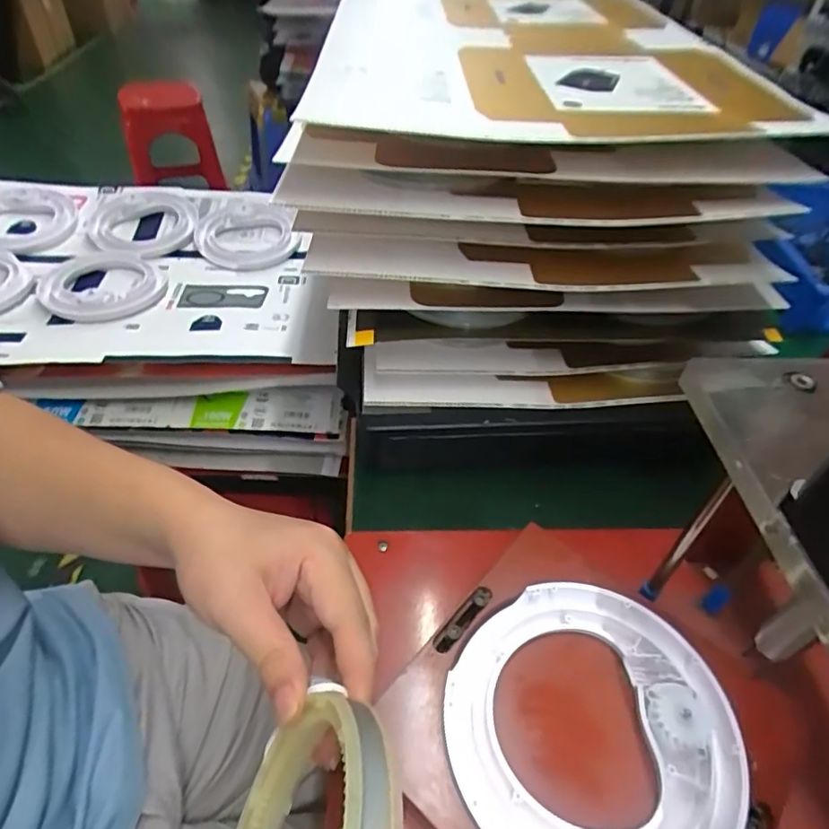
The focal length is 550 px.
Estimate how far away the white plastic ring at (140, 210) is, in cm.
71.9
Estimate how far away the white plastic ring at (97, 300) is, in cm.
63.6
